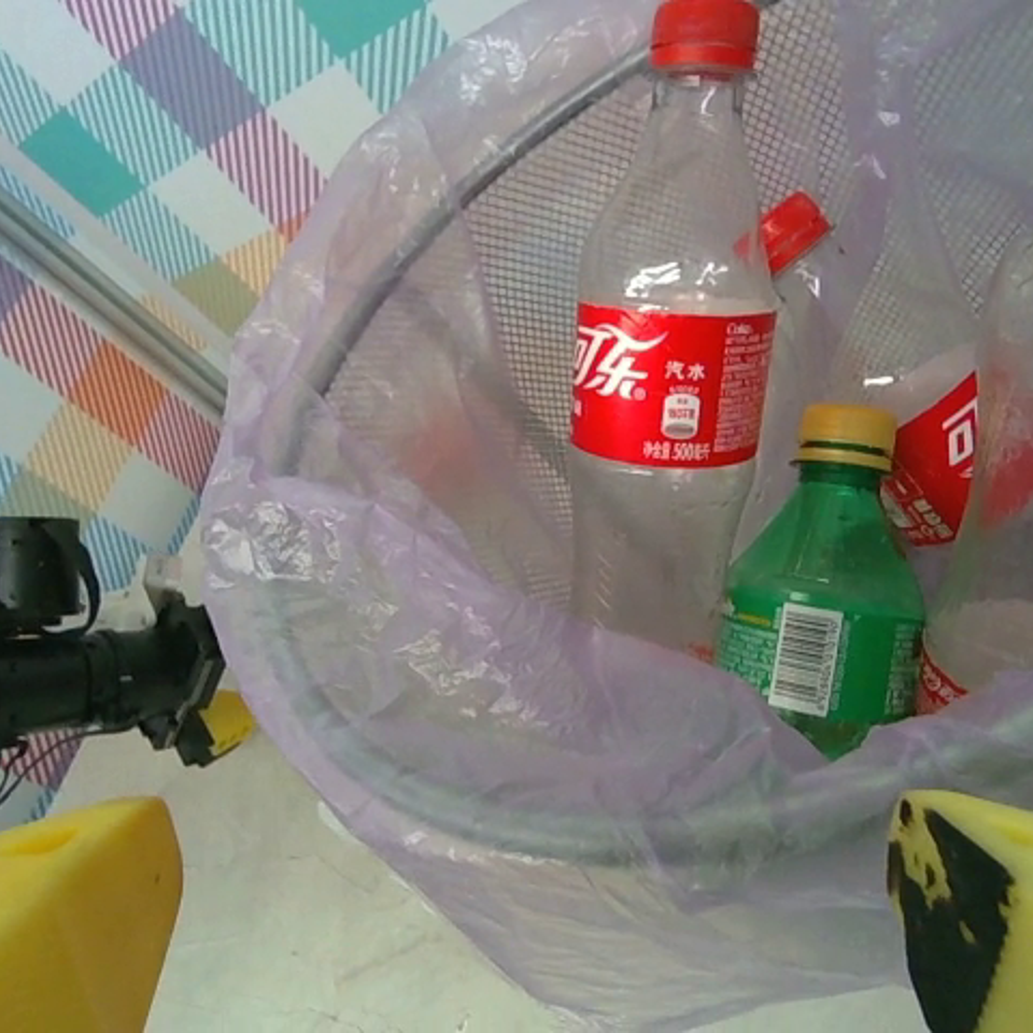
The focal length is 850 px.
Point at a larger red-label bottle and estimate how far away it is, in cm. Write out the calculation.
Position in the image: (678, 302)
Opposite edges: (579, 318), (770, 331)
Apparent span = sqrt((770 - 579)**2 + (331 - 318)**2) = 191 px
True span ~ 5.7 cm
Distance = focal length * true span / apparent span = 850 * 5.7 / 191 = 25.4 cm
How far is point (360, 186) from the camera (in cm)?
27.2
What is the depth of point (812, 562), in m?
0.26
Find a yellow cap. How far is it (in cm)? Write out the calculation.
Position in the image: (855, 435)
Opposite edges: (801, 429), (893, 441)
Apparent span = sqrt((893 - 801)**2 + (441 - 429)**2) = 93 px
True span ~ 2.8 cm
Distance = focal length * true span / apparent span = 850 * 2.8 / 93 = 25.6 cm
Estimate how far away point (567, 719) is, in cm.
16.4
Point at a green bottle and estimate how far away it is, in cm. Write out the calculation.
Position in the image: (821, 597)
Opposite edges: (733, 568), (919, 590)
Apparent span = sqrt((919 - 733)**2 + (590 - 568)**2) = 187 px
True span ~ 5.6 cm
Distance = focal length * true span / apparent span = 850 * 5.6 / 187 = 25.5 cm
